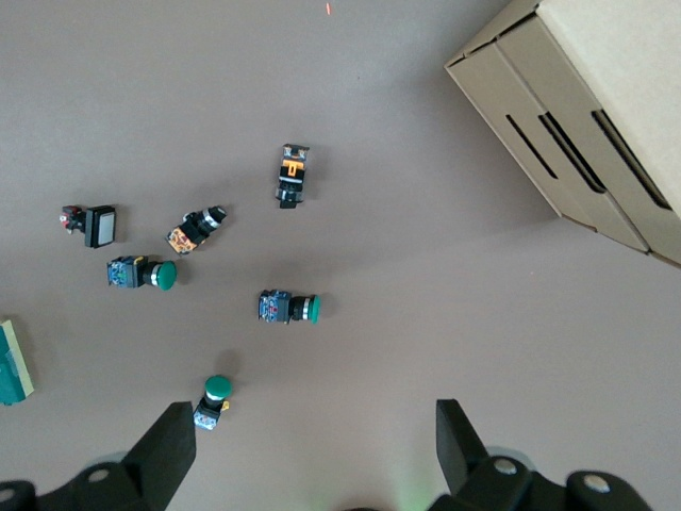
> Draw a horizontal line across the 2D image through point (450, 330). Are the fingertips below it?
yes
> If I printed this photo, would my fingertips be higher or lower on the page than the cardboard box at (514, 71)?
lower
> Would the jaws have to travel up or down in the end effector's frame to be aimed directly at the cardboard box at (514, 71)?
up
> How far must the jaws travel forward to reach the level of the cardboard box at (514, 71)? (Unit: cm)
17.9 centimetres
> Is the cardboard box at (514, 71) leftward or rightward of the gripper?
right
